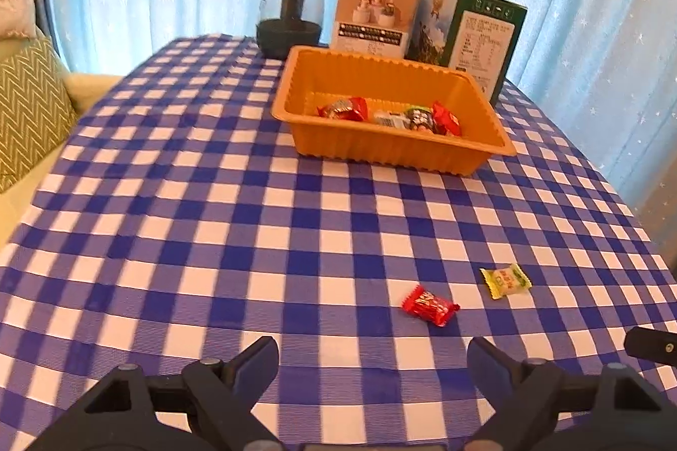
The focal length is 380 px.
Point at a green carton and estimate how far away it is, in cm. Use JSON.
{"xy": [465, 29], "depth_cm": 50.3}
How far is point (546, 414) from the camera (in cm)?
7.4
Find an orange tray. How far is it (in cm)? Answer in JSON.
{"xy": [317, 77], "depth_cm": 50.4}
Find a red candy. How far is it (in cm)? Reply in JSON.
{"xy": [421, 304], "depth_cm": 28.9}
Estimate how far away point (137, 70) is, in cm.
51.8
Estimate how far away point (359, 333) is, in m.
0.278
